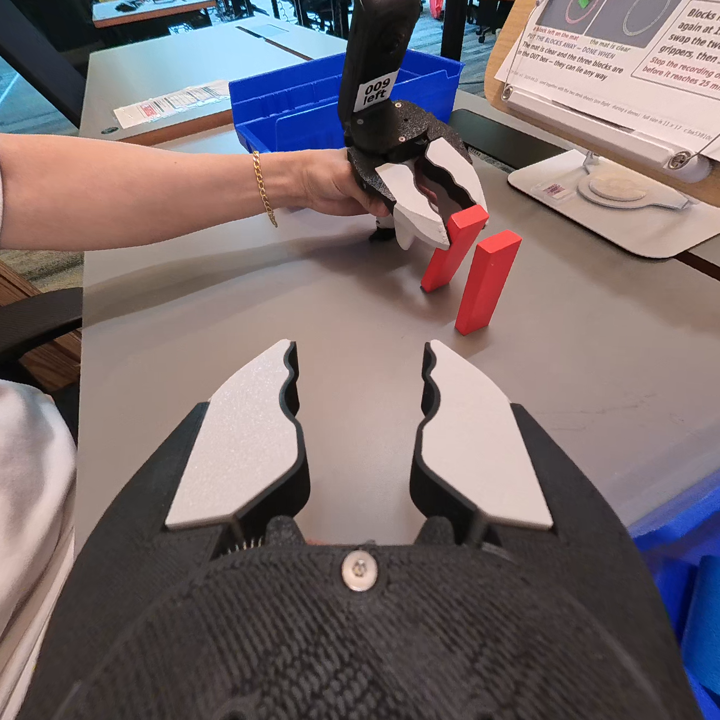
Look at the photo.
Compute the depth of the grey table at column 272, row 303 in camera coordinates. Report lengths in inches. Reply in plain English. Seen from the camera, the grey table at column 272, row 303 lies at a depth of 12.8 in.
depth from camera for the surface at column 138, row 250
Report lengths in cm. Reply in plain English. The depth of the surface at column 138, row 250 is 40.6 cm.
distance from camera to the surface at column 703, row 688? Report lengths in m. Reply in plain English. The distance from the camera to the surface at column 703, row 688 is 0.137 m.
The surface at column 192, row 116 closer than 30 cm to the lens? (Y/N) N
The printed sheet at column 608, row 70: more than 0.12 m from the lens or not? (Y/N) Y
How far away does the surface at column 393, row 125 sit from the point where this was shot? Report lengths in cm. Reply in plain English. The z-distance from the camera to the surface at column 393, row 125 is 26.6 cm.
